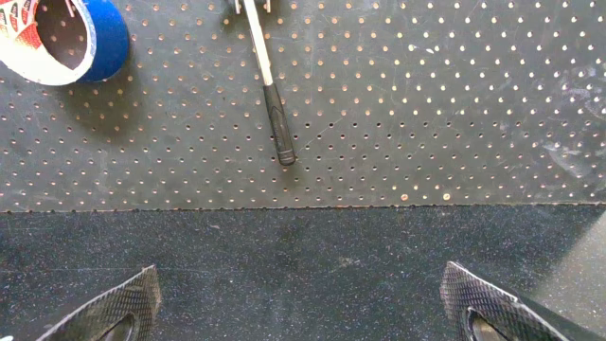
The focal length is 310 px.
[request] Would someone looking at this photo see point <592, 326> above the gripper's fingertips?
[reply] No.
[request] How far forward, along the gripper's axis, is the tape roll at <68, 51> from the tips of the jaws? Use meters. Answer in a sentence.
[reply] In the gripper's forward direction, the gap from the tips to the tape roll at <68, 51> measures 0.232 m.
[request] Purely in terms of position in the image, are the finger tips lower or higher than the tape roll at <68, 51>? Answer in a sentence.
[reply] In the image, the finger tips appear lower than the tape roll at <68, 51>.
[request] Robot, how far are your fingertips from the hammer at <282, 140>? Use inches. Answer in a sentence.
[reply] The gap between the jaw tips and the hammer at <282, 140> is about 9.6 in.
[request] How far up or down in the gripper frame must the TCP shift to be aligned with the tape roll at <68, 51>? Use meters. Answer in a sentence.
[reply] The up/down offset of the tape roll at <68, 51> from the tool axis, in the gripper's frame, is 0.038 m up.
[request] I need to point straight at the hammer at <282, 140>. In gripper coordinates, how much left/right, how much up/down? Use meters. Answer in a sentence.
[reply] To line the gripper up with the hammer at <282, 140> in its own frame, it should move 0.025 m left and 0.053 m down.
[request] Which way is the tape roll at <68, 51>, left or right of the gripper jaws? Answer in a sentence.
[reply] To bring the tool in line with the tape roll at <68, 51>, nudge it left.
